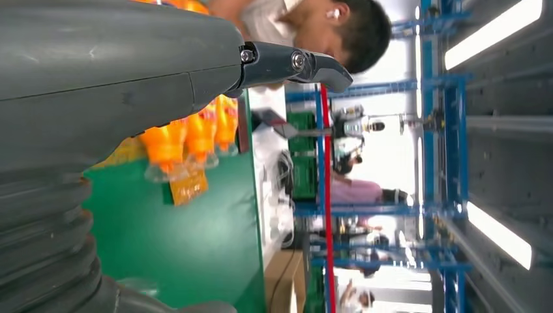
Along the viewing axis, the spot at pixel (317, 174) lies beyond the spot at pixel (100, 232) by one hundred eighty-seven centimetres.
